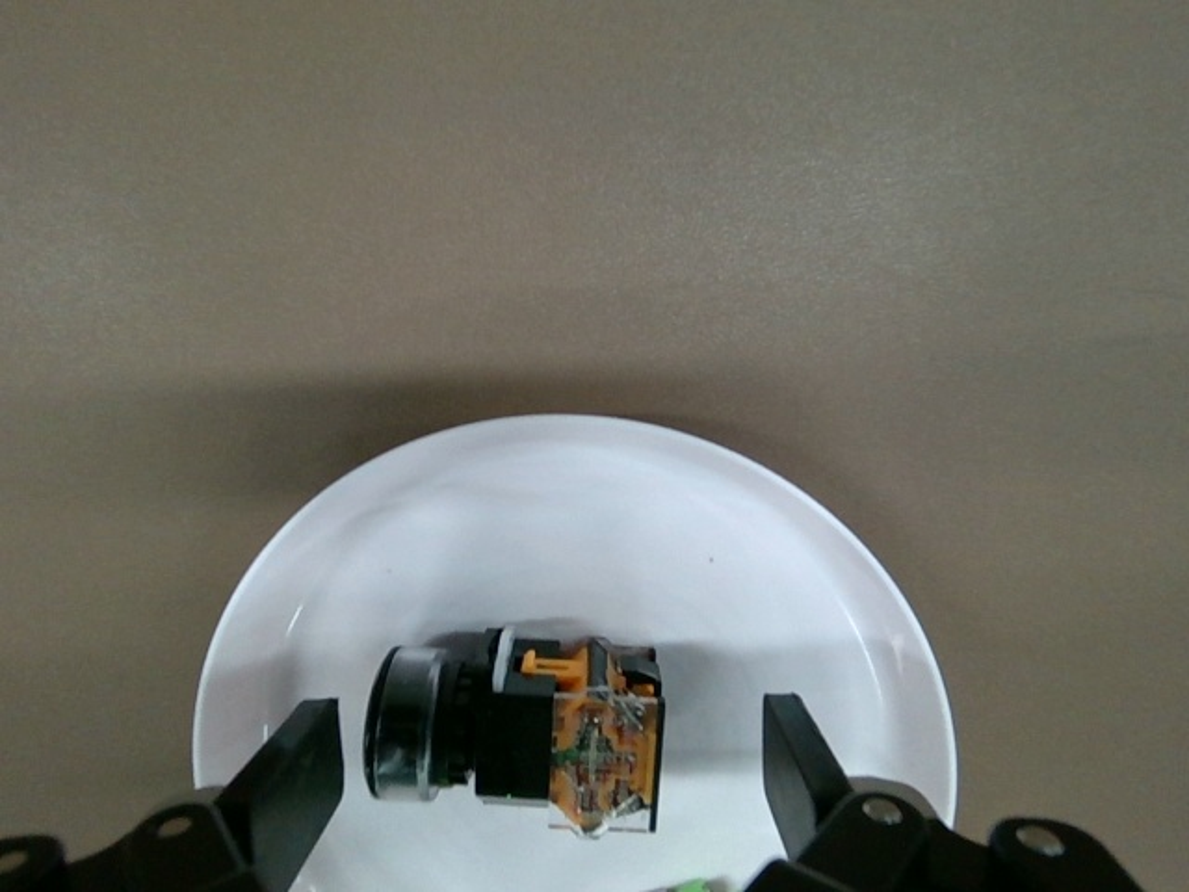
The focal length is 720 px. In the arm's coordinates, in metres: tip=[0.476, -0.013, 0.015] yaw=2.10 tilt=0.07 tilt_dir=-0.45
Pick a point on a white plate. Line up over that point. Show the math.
White plate: pixel (563, 524)
Where the gripper would land: (551, 710)
Offset right in the picture ≈ 0.001 m
Offset up in the picture ≈ 0.038 m
Picture right, in the arm's axes = (cos(yaw), sin(yaw)) = (cos(2.10), sin(2.10)) = (-0.505, 0.863)
Picture up, in the arm's axes = (-sin(yaw), cos(yaw)) = (-0.863, -0.505)
Move = offset right × picture right + offset up × picture up = 0.001 × (-0.505, 0.863) + 0.038 × (-0.863, -0.505) = (-0.033, -0.018) m
Goal = tip + move = (0.476, -0.013) + (-0.033, -0.018) = (0.443, -0.031) m
Distance to move = √((-0.033)² + (-0.018)²) = 0.038 m
Already lined up (within 0.02 m)? 0.038 ≥ 0.02, so no
